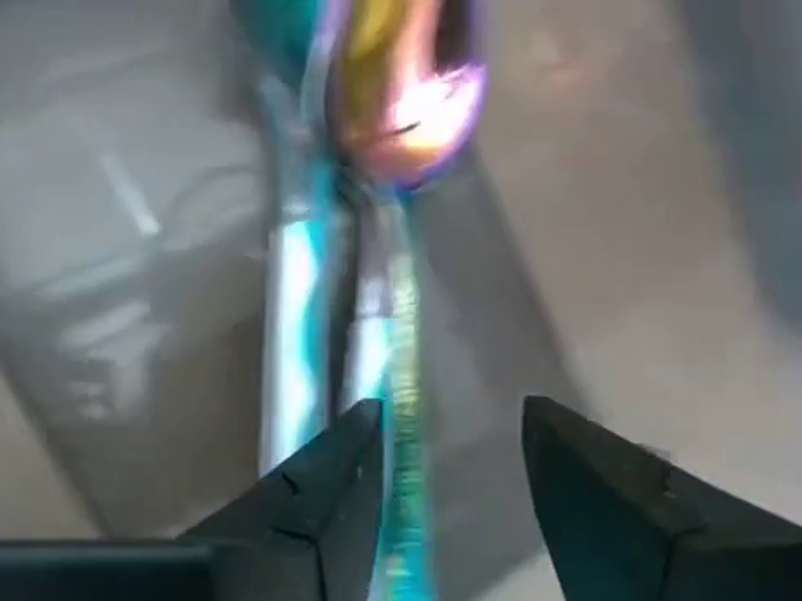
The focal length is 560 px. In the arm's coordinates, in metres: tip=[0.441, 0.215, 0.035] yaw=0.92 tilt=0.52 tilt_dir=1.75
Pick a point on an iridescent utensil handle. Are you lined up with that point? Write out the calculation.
Iridescent utensil handle: pixel (402, 348)
Spot straight below the gripper: (430, 409)
Gap right in the picture ≈ -0.006 m
Gap up in the picture ≈ 0.013 m
Picture right, in the arm's axes = (cos(yaw), sin(yaw)) = (cos(0.92), sin(0.92)) = (0.606, 0.796)
Picture up, in the arm's axes = (-sin(yaw), cos(yaw)) = (-0.796, 0.606)
Move = gap right × picture right + gap up × picture up = -0.006 × (0.606, 0.796) + 0.013 × (-0.796, 0.606) = (-0.014, 0.003) m
New position = tip + move = (0.441, 0.215) + (-0.014, 0.003) = (0.427, 0.218) m
Length of the move = √((-0.014)² + 0.003²) = 0.014 m
Lined up (within 0.02 m)? 0.014 < 0.02, so yes
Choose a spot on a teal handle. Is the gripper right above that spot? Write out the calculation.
Teal handle: pixel (397, 454)
Spot straight below the gripper: (430, 409)
Gap right in the picture ≈ -0.008 m
Gap up in the picture ≈ -0.008 m
Picture right, in the arm's axes = (cos(yaw), sin(yaw)) = (cos(0.92), sin(0.92)) = (0.606, 0.796)
Picture up, in the arm's axes = (-sin(yaw), cos(yaw)) = (-0.796, 0.606)
Move = gap right × picture right + gap up × picture up = -0.008 × (0.606, 0.796) + (-0.008) × (-0.796, 0.606) = (0.002, -0.011) m
New position = tip + move = (0.441, 0.215) + (0.002, -0.011) = (0.443, 0.204) m
Length of the move = √(0.002² + (-0.011)²) = 0.011 m
Lined up (within 0.02 m)? 0.011 < 0.02, so yes
